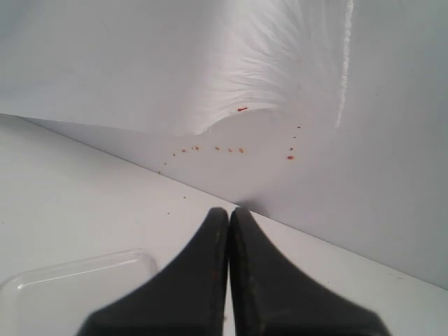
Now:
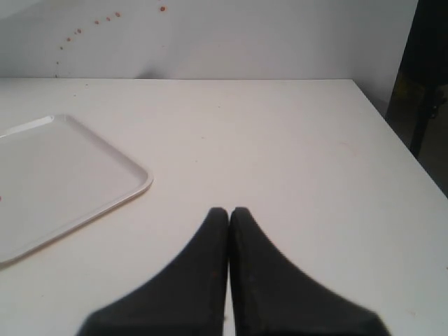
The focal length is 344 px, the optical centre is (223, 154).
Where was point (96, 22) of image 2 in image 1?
[217, 148]
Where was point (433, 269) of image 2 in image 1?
out of view
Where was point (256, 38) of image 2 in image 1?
[387, 225]
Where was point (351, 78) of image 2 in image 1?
out of view
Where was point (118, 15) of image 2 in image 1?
[241, 151]
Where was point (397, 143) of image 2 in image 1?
out of view
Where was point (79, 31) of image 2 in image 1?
[197, 148]
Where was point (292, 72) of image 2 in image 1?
[416, 272]
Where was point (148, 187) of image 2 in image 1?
out of view
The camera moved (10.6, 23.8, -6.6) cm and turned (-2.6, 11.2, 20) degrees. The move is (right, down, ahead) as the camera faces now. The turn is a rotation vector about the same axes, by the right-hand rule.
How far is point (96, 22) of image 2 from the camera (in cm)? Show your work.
In image 1: (217, 148)
Lens distortion: small
With the camera's turn undone = (217, 148) rotated by (2.6, -11.2, -20) degrees = (145, 147)
Disparity in y = 147 - 22 = 125 px
Pixels from centre = 147 - 154 = -7 px
Depth = (focal length · move down - pixels from centre · move ahead) / disparity = (344 · 23.8 - (-7) · (-6.6)) / 125 = (8187.2 - 46.2) / 125 = 8141 / 125 = 65.1 cm
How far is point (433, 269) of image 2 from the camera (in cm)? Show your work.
In image 1: out of view, so can't triangulate
Depth by eye ≈ 32.8 cm
